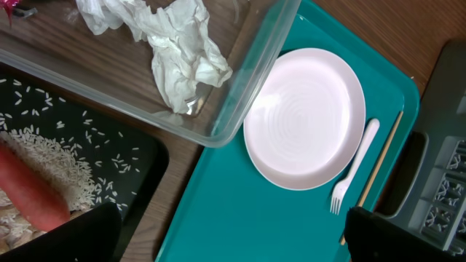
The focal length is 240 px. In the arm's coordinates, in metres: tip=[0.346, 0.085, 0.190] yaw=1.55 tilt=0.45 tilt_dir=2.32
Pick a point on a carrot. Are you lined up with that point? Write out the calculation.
Carrot: pixel (39, 203)
Where the gripper would land: (178, 135)
Gap right in the picture ≈ -0.135 m
Gap up in the picture ≈ -0.057 m
Picture right, in the arm's axes = (cos(yaw), sin(yaw)) = (cos(1.55), sin(1.55)) = (0.021, 1.000)
Picture up, in the arm's axes = (-sin(yaw), cos(yaw)) = (-1.000, 0.021)
Move = gap right × picture right + gap up × picture up = -0.135 × (0.021, 1.000) + (-0.057) × (-1.000, 0.021) = (0.054, -0.136) m
Target = tip + move = (0.346, 0.085) + (0.054, -0.136) = (0.400, -0.051) m
Length of the move = √(0.054² + (-0.136)²) = 0.146 m
Lined up (within 0.02 m)? 0.146 ≥ 0.02, so no
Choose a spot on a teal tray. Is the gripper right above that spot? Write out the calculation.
Teal tray: pixel (245, 220)
Where the gripper would land: (178, 135)
Gap right in the picture ≈ 0.088 m
Gap up in the picture ≈ -0.124 m
Picture right, in the arm's axes = (cos(yaw), sin(yaw)) = (cos(1.55), sin(1.55)) = (0.021, 1.000)
Picture up, in the arm's axes = (-sin(yaw), cos(yaw)) = (-1.000, 0.021)
Move = gap right × picture right + gap up × picture up = 0.088 × (0.021, 1.000) + (-0.124) × (-1.000, 0.021) = (0.126, 0.085) m
Target = tip + move = (0.346, 0.085) + (0.126, 0.085) = (0.472, 0.170) m
Length of the move = √(0.126² + 0.085²) = 0.152 m
Lined up (within 0.02 m)? 0.152 ≥ 0.02, so no
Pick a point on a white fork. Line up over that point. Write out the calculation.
White fork: pixel (342, 186)
Where the gripper would land: (178, 135)
Gap right in the picture ≈ 0.245 m
Gap up in the picture ≈ -0.089 m
Picture right, in the arm's axes = (cos(yaw), sin(yaw)) = (cos(1.55), sin(1.55)) = (0.021, 1.000)
Picture up, in the arm's axes = (-sin(yaw), cos(yaw)) = (-1.000, 0.021)
Move = gap right × picture right + gap up × picture up = 0.245 × (0.021, 1.000) + (-0.089) × (-1.000, 0.021) = (0.094, 0.243) m
Target = tip + move = (0.346, 0.085) + (0.094, 0.243) = (0.440, 0.328) m
Length of the move = √(0.094² + 0.243²) = 0.261 m
Already lined up (within 0.02 m)? 0.261 ≥ 0.02, so no
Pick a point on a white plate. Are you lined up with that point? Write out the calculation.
White plate: pixel (304, 120)
Where the gripper would land: (178, 135)
Gap right in the picture ≈ 0.171 m
Gap up in the picture ≈ 0.016 m
Picture right, in the arm's axes = (cos(yaw), sin(yaw)) = (cos(1.55), sin(1.55)) = (0.021, 1.000)
Picture up, in the arm's axes = (-sin(yaw), cos(yaw)) = (-1.000, 0.021)
Move = gap right × picture right + gap up × picture up = 0.171 × (0.021, 1.000) + 0.016 × (-1.000, 0.021) = (-0.012, 0.171) m
Target = tip + move = (0.346, 0.085) + (-0.012, 0.171) = (0.334, 0.256) m
Length of the move = √((-0.012)² + 0.171²) = 0.171 m
Lined up (within 0.02 m)? 0.171 ≥ 0.02, so no
